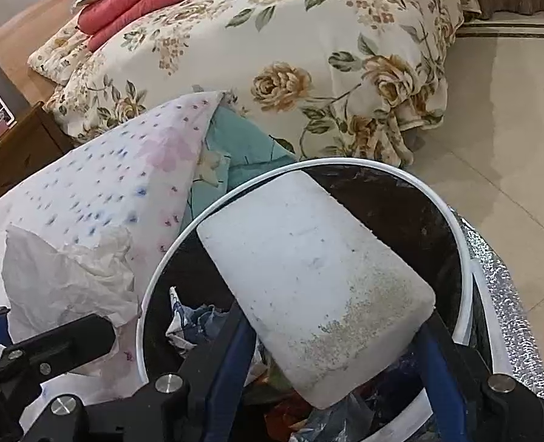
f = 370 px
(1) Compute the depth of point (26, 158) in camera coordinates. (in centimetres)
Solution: Maybe 129.7 cm.
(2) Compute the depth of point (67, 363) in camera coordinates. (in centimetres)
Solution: Maybe 12.9 cm.
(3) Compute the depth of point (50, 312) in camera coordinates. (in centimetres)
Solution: Maybe 14.1 cm.
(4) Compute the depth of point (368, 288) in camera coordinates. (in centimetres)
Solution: Maybe 10.1 cm.
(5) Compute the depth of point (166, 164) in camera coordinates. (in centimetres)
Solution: Maybe 34.0 cm.
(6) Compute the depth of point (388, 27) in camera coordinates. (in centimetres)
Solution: Maybe 64.8 cm.
